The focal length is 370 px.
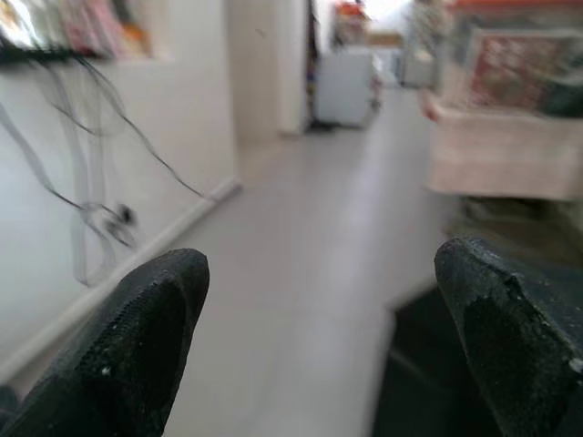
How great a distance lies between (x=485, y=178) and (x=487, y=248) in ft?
3.367

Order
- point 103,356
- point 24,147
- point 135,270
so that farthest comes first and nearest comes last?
point 24,147 > point 135,270 > point 103,356

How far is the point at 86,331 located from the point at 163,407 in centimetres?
2.4

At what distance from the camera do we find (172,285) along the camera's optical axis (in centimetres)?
8.0

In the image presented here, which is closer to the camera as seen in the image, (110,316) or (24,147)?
(110,316)

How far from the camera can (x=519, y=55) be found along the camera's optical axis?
911mm

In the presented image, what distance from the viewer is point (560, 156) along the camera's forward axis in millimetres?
931

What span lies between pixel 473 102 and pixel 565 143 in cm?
24.0

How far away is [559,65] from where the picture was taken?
0.892 meters

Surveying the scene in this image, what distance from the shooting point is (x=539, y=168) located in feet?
3.124

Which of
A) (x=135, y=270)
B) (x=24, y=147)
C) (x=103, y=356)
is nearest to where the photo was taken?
(x=103, y=356)

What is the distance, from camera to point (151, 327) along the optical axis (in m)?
0.070

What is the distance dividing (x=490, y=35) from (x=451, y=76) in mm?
132

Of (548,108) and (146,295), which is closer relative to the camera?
(146,295)

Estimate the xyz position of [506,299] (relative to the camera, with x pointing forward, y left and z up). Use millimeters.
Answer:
(72, -41, -17)

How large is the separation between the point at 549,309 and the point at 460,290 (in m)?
0.023

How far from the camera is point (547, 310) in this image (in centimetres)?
6.5

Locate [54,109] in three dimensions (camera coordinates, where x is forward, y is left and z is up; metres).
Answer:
(0.958, 0.617, 0.269)

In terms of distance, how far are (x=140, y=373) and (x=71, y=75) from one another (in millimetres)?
1148

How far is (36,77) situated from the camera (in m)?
0.904

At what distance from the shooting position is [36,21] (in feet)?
2.972

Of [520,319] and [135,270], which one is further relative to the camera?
[135,270]

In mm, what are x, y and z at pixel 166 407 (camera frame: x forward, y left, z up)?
(80, 27, -42)
